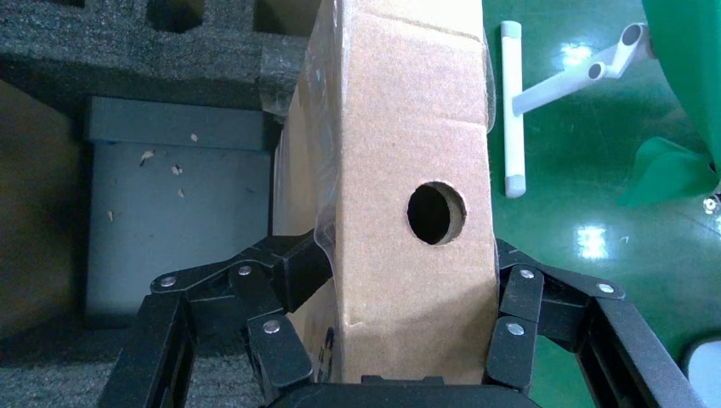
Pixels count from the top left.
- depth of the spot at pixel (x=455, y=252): 10.9 cm
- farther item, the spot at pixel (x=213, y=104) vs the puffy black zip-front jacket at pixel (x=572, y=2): Not in this picture
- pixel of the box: (x=408, y=154)
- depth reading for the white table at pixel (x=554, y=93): No white table visible
